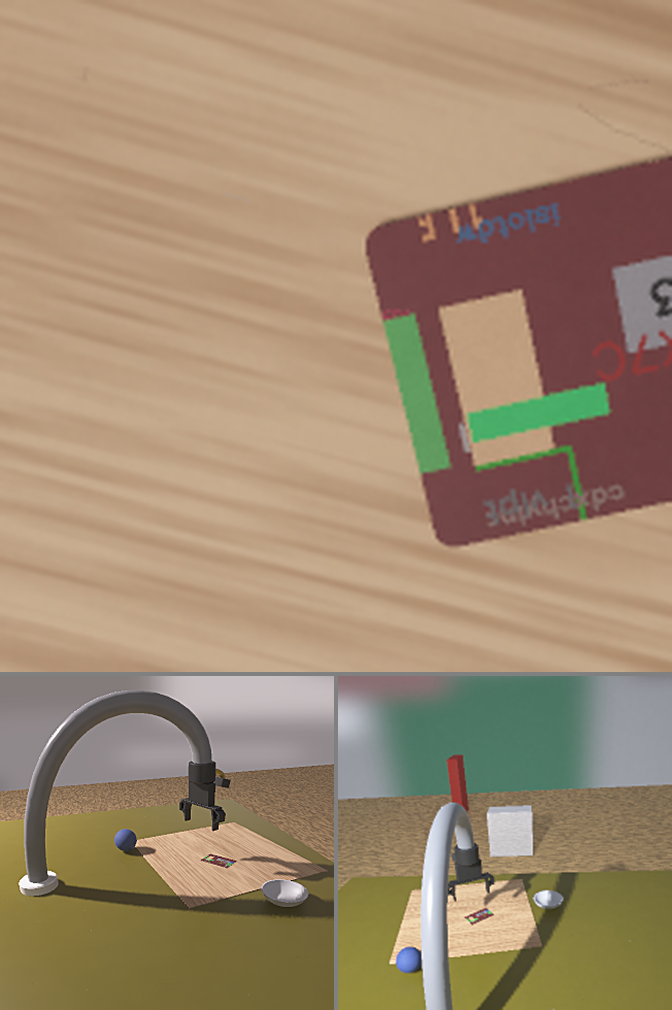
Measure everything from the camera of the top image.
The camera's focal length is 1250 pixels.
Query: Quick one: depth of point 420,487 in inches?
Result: 8.0 inches.
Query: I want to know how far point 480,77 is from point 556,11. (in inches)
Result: 0.6 inches.
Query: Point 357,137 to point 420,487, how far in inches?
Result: 2.2 inches.
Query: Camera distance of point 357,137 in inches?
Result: 7.6 inches.
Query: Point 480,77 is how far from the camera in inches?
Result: 7.4 inches.
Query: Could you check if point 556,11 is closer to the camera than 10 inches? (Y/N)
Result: Y.
